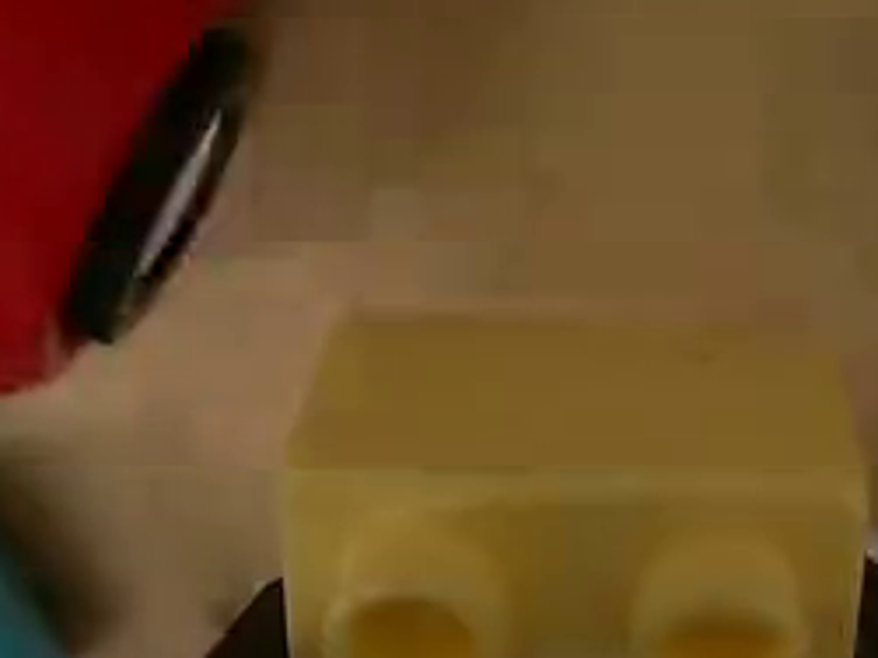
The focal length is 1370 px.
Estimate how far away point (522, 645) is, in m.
0.079
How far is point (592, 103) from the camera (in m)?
0.117
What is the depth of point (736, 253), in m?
0.122
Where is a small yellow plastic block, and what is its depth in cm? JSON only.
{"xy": [575, 540], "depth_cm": 7.7}
